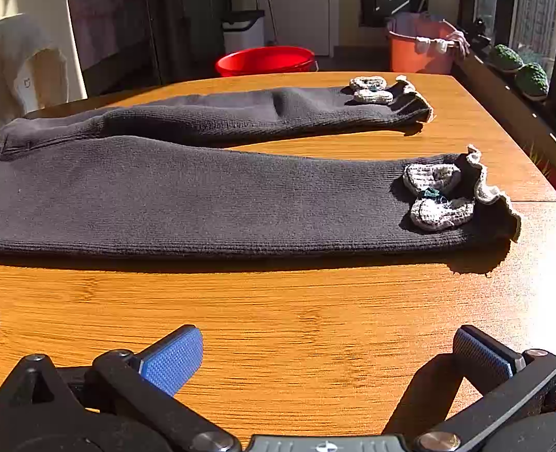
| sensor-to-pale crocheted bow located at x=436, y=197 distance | 202 millimetres |
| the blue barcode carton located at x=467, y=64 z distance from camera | Not in the image |
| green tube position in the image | Not in frame |
